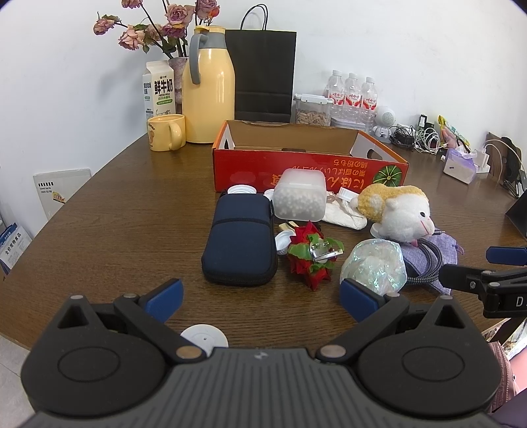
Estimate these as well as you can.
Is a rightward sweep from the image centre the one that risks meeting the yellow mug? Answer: no
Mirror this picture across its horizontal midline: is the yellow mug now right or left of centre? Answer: left
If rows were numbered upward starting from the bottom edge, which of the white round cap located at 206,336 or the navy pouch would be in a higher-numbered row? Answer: the navy pouch
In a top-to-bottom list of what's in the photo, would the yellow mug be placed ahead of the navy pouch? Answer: yes
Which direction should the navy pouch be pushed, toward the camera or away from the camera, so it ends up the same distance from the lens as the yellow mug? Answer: away from the camera
